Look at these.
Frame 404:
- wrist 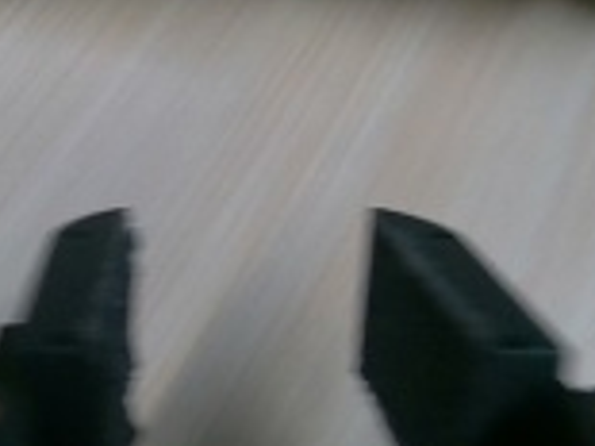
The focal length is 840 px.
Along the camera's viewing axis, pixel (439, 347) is 82 millimetres out.
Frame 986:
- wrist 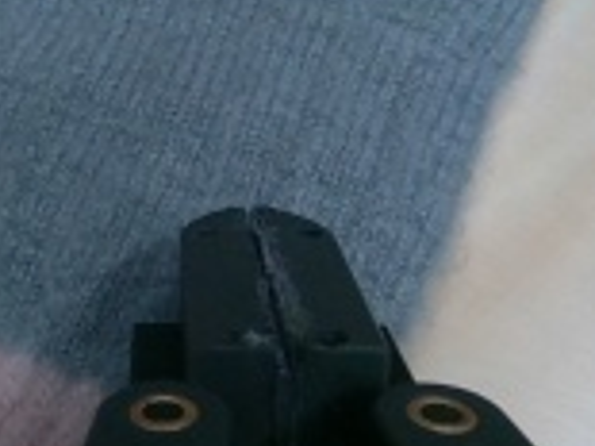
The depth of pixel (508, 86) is 145 millimetres.
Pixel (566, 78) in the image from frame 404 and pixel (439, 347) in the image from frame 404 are 105 millimetres apart.
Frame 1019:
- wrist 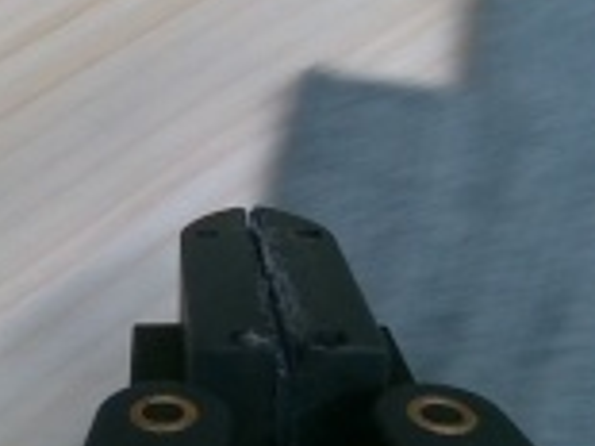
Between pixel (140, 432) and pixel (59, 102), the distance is 89 millimetres.
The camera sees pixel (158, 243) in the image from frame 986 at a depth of 108 millimetres.
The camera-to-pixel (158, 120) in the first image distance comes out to 150 millimetres.
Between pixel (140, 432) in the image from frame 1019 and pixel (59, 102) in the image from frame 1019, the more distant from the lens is pixel (59, 102) in the image from frame 1019.
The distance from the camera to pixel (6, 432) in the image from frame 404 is 64 millimetres.
